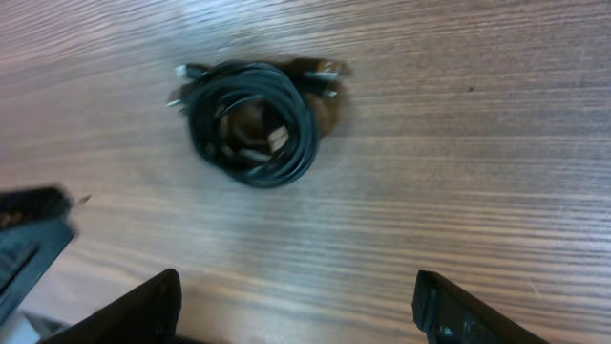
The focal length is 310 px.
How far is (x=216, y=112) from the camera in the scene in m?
0.208

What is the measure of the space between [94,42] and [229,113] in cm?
12.8

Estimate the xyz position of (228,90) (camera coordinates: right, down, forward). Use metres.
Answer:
(-0.046, -0.050, 0.192)

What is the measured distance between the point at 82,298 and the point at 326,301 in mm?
421

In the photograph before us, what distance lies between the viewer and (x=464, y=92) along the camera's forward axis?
167 millimetres

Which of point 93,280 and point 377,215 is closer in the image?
point 377,215

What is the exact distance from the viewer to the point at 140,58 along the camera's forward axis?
23.2 cm

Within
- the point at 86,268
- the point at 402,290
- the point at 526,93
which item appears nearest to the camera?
the point at 526,93

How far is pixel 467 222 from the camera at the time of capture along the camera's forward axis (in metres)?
0.199

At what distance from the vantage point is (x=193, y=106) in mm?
204

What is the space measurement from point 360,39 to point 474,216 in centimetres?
13.0

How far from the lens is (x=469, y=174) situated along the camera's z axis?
0.608ft

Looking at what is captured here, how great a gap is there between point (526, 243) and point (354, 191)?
11.1cm

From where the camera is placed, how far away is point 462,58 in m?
0.160

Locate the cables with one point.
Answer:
[254,124]

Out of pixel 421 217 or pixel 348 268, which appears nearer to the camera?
pixel 421 217

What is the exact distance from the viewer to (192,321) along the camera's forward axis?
38.6cm

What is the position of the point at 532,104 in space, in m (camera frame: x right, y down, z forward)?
(0.118, -0.034, 0.158)
